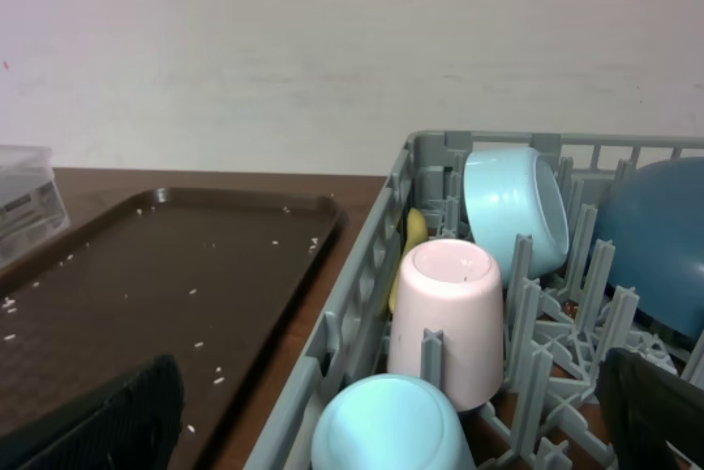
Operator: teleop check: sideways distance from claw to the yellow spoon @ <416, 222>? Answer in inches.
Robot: 1.3 inches to the right
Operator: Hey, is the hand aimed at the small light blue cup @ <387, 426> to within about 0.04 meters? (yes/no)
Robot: no
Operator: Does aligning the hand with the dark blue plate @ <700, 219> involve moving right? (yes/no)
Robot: yes
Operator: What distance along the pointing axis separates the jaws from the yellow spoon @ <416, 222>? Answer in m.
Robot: 0.316 meters
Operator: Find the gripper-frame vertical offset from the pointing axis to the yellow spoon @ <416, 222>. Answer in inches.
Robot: 3.7 inches down
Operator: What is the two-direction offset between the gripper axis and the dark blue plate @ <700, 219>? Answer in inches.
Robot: 8.7 inches to the right, 1.6 inches down
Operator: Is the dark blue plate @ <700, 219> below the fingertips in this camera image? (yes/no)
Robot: no
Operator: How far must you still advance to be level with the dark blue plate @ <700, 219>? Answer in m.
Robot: 0.198 meters
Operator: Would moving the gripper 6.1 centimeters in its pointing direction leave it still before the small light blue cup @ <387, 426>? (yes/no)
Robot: no
